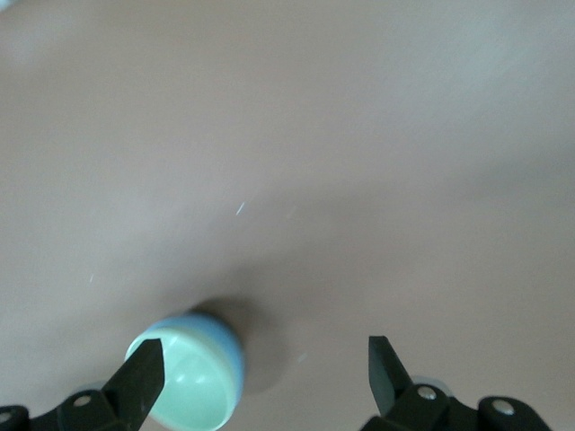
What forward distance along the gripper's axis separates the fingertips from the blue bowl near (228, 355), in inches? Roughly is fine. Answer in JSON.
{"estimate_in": 8}
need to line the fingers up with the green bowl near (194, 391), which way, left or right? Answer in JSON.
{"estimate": "left"}
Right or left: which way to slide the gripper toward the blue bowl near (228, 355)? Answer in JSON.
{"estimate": "left"}
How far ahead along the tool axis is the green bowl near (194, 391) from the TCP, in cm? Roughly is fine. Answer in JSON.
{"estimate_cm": 21}
